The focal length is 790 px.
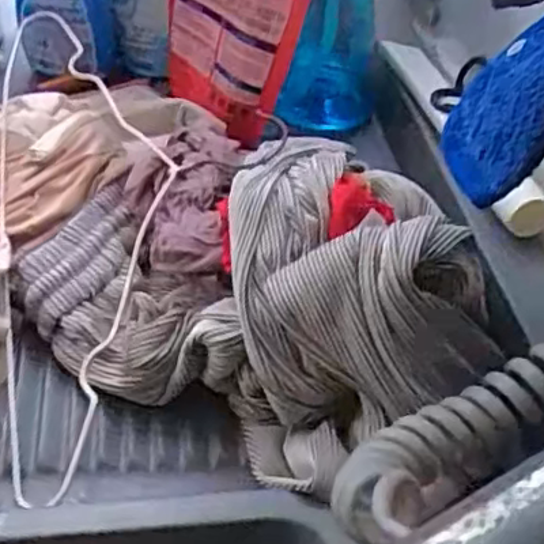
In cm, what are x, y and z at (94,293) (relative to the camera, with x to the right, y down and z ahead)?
(-12.0, 1.4, 53.0)

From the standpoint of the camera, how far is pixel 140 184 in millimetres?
545

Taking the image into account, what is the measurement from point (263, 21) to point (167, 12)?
0.164 m

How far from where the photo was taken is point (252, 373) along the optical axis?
465 millimetres

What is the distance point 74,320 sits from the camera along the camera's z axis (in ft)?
1.690

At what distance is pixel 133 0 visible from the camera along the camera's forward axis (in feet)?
2.320

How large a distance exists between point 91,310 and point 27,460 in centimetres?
10.3

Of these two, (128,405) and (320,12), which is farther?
(320,12)

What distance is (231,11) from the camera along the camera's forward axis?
0.596 metres

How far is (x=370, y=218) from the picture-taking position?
454 mm

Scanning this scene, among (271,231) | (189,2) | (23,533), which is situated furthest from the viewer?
(189,2)

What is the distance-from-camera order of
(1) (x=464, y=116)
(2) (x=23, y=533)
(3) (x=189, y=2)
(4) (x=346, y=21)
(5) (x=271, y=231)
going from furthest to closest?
(4) (x=346, y=21) → (3) (x=189, y=2) → (5) (x=271, y=231) → (2) (x=23, y=533) → (1) (x=464, y=116)

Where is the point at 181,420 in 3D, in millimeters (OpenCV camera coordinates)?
(-57, 93, 500)

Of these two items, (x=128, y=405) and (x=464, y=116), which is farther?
(x=128, y=405)

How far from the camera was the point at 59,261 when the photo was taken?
0.532 meters

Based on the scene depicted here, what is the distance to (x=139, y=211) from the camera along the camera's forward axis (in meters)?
0.549

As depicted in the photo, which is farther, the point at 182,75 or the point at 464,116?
the point at 182,75

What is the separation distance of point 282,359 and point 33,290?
18.0 cm

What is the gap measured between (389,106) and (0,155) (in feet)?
1.063

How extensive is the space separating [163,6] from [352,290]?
40.2 cm

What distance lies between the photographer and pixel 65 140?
580 mm

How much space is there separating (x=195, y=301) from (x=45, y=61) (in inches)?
14.22

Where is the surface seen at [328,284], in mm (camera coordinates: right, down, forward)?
(31, 7, 439)
